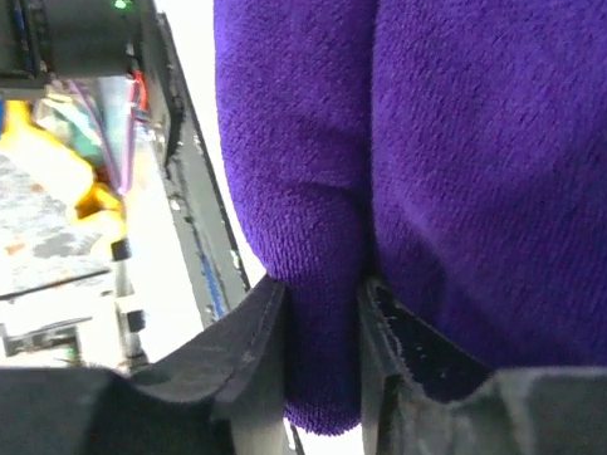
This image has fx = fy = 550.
Question: How far is the purple cloth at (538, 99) laterally from where the fingertips are? Answer in a sentence.
Answer: Laterally, the purple cloth lies away from the gripper tips by 36 mm right.

Question: At what distance from the camera does the purple cloth appear? Answer in a sentence.
Answer: In camera coordinates, the purple cloth has a depth of 90 mm.

